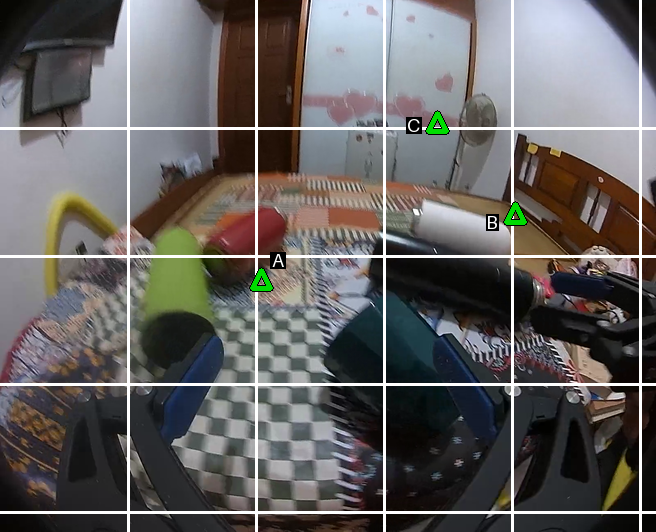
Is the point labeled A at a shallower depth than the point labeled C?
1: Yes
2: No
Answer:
1
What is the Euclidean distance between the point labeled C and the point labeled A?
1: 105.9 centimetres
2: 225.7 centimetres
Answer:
2
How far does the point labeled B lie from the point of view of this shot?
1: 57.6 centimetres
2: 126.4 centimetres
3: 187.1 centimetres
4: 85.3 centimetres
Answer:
2
